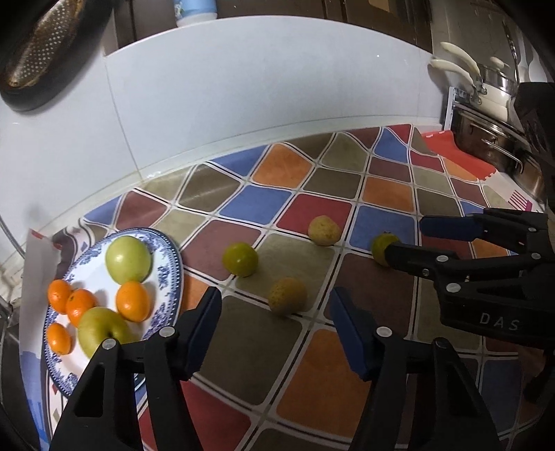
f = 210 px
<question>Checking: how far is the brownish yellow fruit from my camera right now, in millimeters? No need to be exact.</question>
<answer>139 millimetres</answer>
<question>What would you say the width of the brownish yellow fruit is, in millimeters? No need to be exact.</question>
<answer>28 millimetres</answer>
